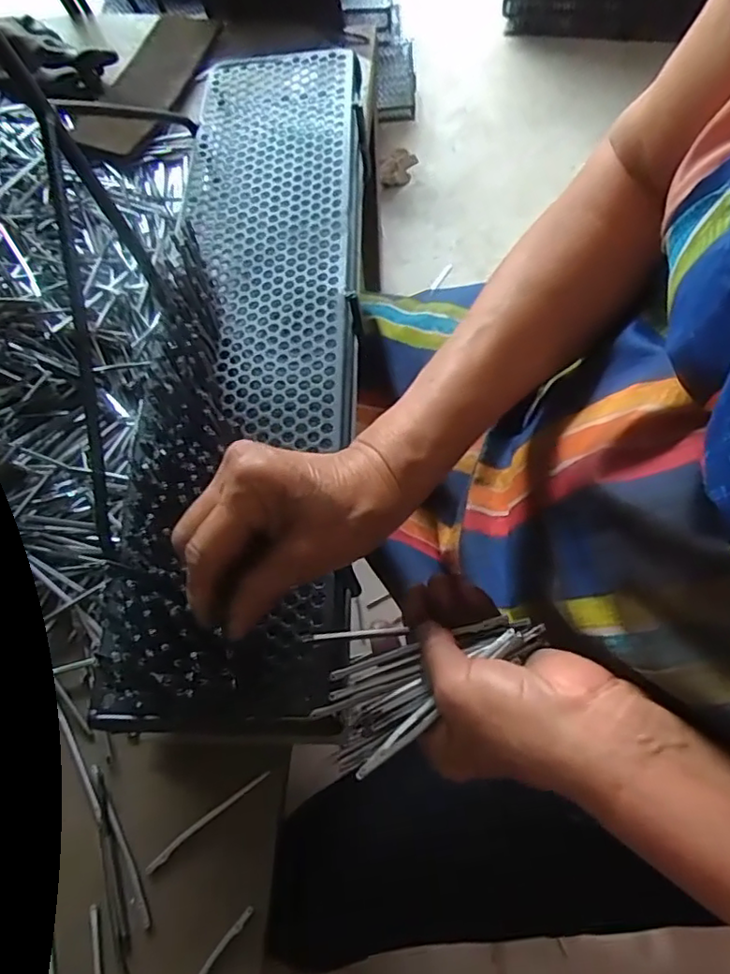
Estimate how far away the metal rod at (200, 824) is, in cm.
40.6
